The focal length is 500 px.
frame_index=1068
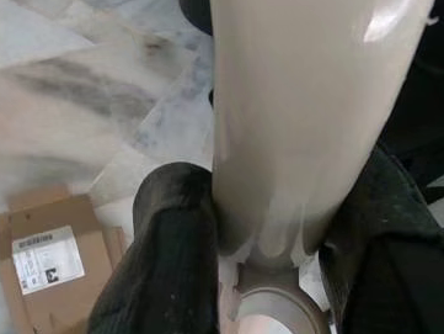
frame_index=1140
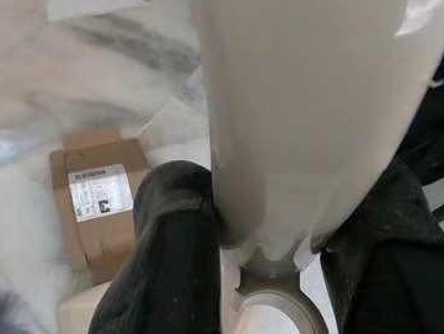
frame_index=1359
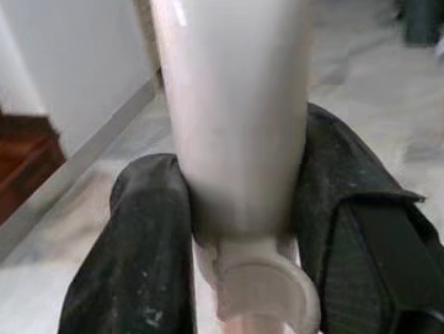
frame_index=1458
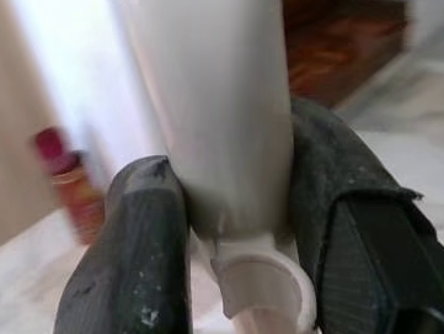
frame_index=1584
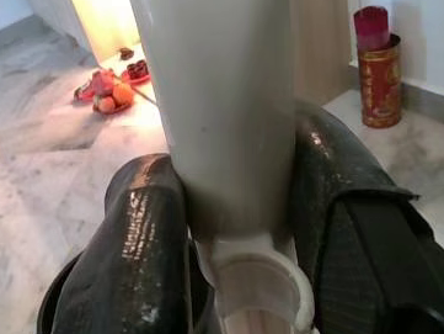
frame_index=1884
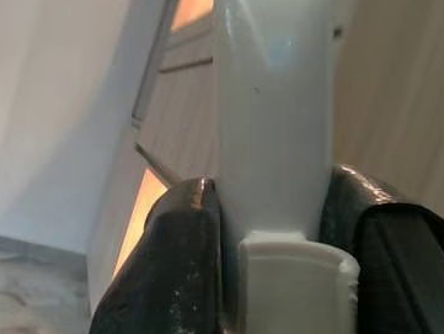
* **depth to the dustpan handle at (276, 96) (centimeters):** 8.0
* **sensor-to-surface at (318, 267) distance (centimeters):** 7.3
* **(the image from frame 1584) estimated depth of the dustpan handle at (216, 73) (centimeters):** 6.7
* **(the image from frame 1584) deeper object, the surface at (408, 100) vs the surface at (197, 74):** surface at (408, 100)
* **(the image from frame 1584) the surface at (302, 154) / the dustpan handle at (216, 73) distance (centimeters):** 2.1
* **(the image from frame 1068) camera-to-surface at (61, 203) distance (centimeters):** 80.2
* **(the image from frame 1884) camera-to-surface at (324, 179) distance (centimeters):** 8.2
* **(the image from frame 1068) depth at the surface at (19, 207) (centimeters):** 81.0
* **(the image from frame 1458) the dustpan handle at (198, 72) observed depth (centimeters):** 6.8
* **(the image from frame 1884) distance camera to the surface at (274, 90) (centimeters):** 8.0
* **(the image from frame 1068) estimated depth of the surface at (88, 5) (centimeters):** 107.6
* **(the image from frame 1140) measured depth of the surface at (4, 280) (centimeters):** 74.6
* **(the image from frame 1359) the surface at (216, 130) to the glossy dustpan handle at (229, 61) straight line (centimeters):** 1.1
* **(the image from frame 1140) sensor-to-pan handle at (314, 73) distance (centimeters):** 8.5
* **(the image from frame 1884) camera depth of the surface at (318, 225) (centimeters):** 8.2
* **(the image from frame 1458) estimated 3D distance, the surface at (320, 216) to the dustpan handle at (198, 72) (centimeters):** 2.5
